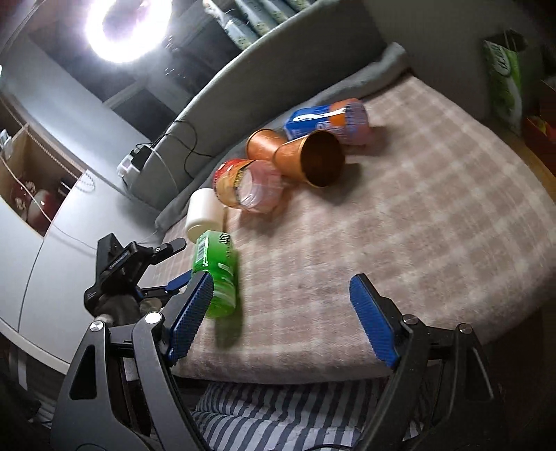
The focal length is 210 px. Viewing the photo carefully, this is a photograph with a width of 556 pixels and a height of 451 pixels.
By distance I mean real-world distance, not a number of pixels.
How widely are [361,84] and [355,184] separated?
20.2 centimetres

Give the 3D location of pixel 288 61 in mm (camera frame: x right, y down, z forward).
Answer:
(17, -303, 330)

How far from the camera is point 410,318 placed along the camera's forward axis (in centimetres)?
6.9

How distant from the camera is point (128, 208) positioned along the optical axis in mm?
633

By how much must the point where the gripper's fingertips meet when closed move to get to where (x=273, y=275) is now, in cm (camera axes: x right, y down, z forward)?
(-0.8, 3.1, 12.3)

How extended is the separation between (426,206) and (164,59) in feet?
4.56

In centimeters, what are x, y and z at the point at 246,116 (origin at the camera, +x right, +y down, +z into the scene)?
(-7.2, -22.6, 42.8)

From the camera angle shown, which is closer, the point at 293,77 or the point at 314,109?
the point at 314,109

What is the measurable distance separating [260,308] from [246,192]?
15.3 centimetres

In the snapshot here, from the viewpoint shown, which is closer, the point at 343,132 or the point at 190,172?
the point at 343,132

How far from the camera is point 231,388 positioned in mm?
264

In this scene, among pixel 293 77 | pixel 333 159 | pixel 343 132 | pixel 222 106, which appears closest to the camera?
pixel 343 132

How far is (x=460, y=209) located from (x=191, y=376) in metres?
0.43

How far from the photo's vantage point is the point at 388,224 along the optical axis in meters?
0.19

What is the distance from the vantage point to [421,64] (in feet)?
0.94

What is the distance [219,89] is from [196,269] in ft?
1.17

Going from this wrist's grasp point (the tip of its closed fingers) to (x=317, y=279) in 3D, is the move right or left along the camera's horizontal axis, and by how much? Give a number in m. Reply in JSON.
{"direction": "right", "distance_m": 0.037}

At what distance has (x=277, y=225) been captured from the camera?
0.30m

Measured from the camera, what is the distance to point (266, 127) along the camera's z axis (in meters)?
0.41

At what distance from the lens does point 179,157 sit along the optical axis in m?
0.51

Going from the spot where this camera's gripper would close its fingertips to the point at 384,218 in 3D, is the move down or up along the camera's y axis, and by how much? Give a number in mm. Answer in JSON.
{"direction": "up", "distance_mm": 37}

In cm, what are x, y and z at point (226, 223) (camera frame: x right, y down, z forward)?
(-10.2, 0.7, 40.5)

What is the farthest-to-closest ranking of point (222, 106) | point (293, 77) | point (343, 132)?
point (222, 106) → point (293, 77) → point (343, 132)

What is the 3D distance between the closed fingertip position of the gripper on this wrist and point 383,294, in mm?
94

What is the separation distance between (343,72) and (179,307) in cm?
45.2

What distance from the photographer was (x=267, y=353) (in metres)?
0.20

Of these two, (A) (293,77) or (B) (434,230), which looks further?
(A) (293,77)
